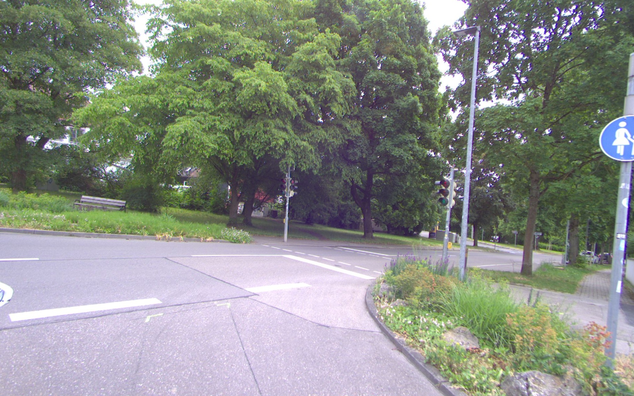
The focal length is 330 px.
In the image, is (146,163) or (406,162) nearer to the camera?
(146,163)

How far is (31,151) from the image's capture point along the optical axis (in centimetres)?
1879

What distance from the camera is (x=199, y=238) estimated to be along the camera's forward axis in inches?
465

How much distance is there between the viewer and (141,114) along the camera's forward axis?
14927 mm

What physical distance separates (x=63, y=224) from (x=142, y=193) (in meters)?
14.9

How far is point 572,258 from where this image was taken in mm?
22781

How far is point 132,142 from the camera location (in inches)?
539

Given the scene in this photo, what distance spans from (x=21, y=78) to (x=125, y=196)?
8590 millimetres

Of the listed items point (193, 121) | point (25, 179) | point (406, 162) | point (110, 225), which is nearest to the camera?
point (110, 225)

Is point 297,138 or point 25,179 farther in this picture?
point 25,179

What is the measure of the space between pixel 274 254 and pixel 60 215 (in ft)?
23.7

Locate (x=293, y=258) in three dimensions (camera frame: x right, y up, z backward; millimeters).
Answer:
(-789, -1556, -10269)

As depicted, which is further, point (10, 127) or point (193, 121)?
point (10, 127)

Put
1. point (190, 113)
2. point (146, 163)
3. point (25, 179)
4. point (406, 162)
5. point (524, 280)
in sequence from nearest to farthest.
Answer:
point (524, 280) < point (190, 113) < point (146, 163) < point (406, 162) < point (25, 179)

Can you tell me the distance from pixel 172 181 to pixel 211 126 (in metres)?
5.56

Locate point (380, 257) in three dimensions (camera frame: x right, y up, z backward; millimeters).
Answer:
(2681, -2136, -14175)

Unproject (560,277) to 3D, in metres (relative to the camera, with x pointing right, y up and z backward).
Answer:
(10.59, -2.96, -14.25)

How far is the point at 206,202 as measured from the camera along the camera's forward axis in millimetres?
33196

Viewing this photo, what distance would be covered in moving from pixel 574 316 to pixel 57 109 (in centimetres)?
2460

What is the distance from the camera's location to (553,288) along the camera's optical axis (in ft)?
34.1

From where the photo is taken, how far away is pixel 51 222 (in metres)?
9.03

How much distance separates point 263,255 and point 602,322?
815 cm

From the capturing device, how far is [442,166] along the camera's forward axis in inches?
947
